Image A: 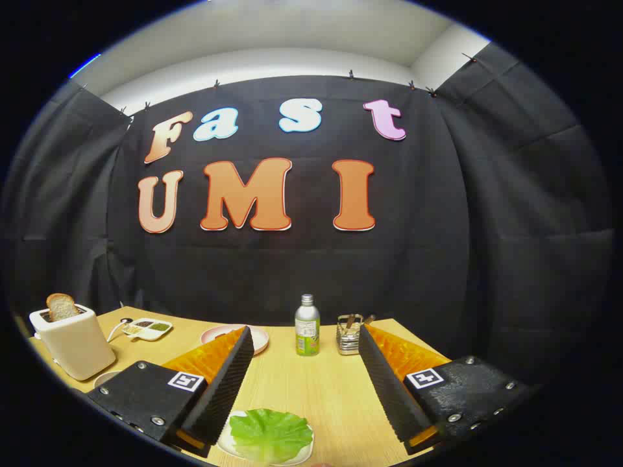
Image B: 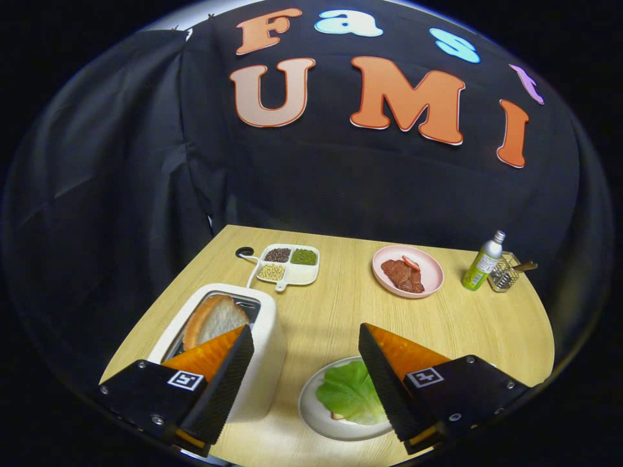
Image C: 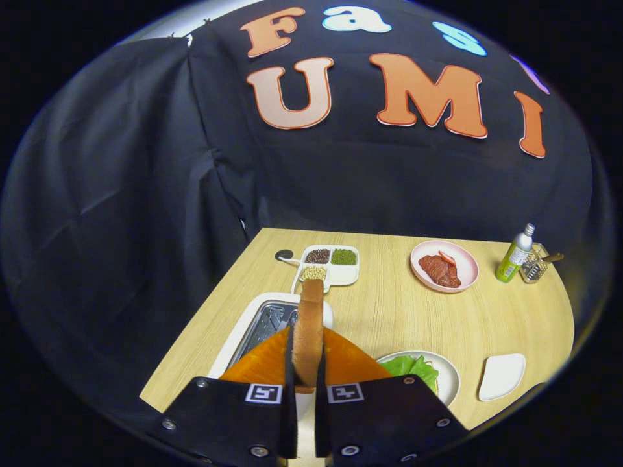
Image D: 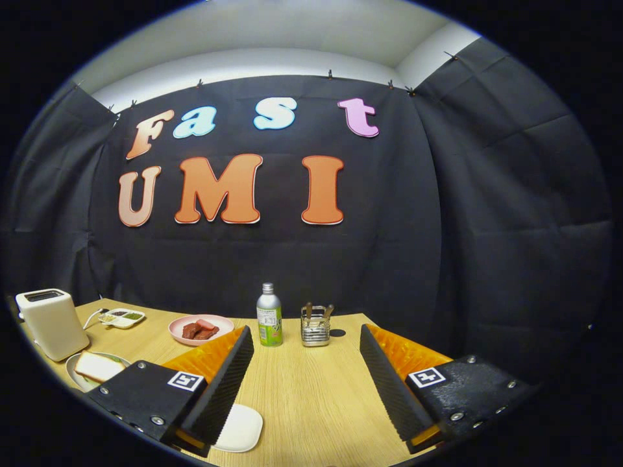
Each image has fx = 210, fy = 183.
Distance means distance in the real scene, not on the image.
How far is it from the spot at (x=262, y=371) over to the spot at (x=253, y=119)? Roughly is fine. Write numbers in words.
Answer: one thousand thirty millimetres
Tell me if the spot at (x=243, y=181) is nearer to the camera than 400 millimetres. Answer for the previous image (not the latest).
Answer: no
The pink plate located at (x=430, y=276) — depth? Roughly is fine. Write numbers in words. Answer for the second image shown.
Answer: five hundred eighteen millimetres
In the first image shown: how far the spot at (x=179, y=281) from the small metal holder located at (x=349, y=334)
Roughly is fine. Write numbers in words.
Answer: seven hundred fifty millimetres
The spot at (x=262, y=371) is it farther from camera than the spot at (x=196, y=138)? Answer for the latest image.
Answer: no
